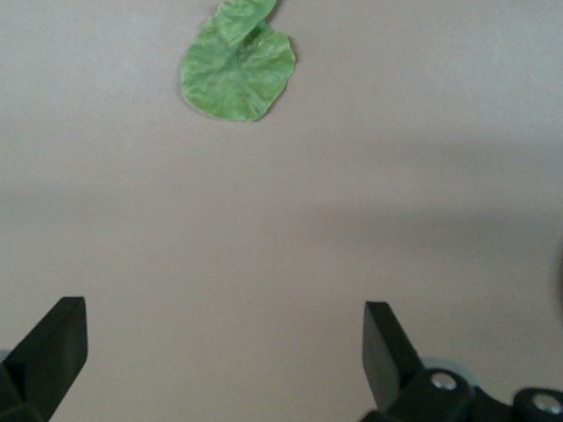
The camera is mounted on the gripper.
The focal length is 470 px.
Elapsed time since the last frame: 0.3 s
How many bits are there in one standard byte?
Eight bits
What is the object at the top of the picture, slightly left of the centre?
It is a green, leafy item that resembles a piece of lettuce.
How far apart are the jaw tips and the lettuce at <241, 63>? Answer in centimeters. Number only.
34.3
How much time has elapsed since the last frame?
0.3 s
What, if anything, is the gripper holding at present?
The gripper is not holding anything.
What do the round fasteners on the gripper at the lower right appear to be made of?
They appear to be made of metal.
